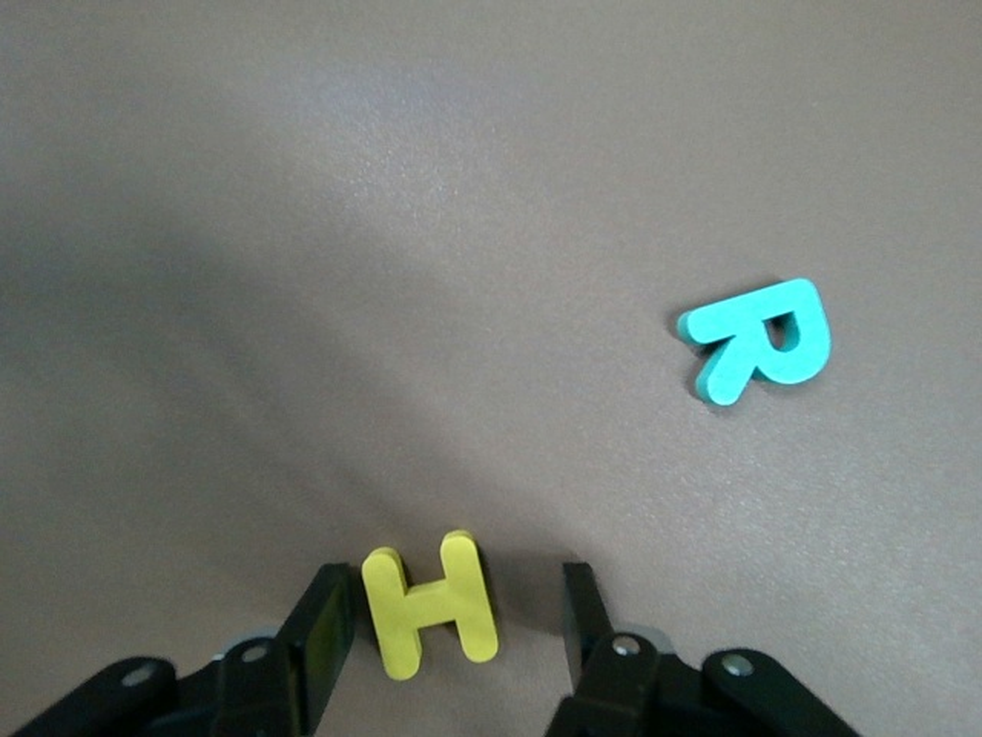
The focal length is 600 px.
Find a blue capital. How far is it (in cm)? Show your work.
Position in the image: (734, 323)
Opposite edges: (709, 357), (826, 321)
Apparent span = sqrt((826 - 709)^2 + (357 - 321)^2) = 122 px
Physical span ≈ 3.0 cm
Distance from the camera = focal length * physical span / apparent span = 600 * 3.0 / 122 = 14.8 cm
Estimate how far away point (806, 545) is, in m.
0.15
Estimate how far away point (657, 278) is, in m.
0.16
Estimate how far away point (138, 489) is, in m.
0.16
